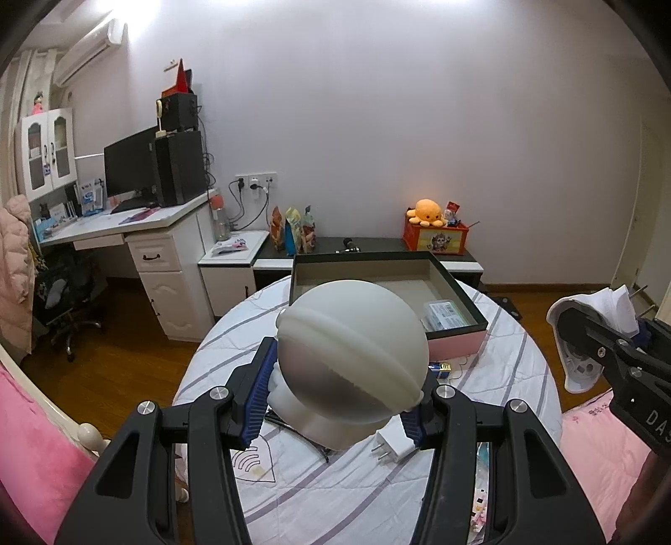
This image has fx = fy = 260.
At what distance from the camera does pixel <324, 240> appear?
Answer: 144.1 centimetres.
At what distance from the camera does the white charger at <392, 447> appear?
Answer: 21.2 centimetres.
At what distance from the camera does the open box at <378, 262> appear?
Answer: 50.5 centimetres.
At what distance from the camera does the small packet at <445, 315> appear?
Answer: 36.5 centimetres.
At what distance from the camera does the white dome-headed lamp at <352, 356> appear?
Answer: 6.5 centimetres.
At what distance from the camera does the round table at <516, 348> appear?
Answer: 32.7 centimetres.
